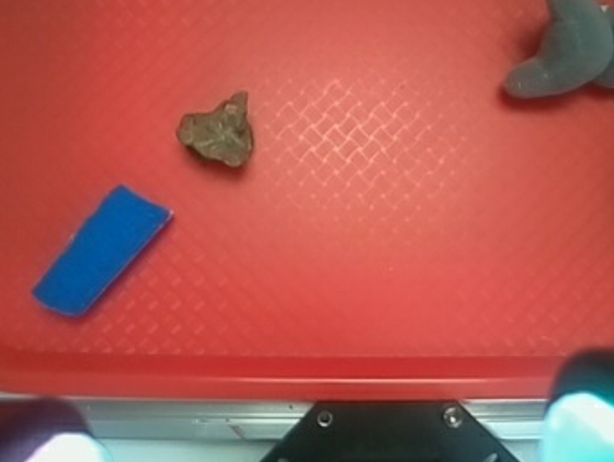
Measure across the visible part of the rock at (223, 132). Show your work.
Physical size ≈ 3.2 cm
Edges: (180, 140), (249, 128)
Size in the image = √((249 − 180)² + (140 − 128)²) = 70 px
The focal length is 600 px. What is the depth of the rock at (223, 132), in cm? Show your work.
Depth = focal length × physical size / size in the image = 600 × 3.2 / 70 = 27.4 cm
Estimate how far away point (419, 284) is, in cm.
29.3
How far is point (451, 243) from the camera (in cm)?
29.5
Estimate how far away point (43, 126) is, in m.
0.300
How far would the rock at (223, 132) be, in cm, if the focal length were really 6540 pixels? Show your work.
Depth = focal length × physical size / size in the image = 6540 × 3.2 / 70 = 299.0 cm
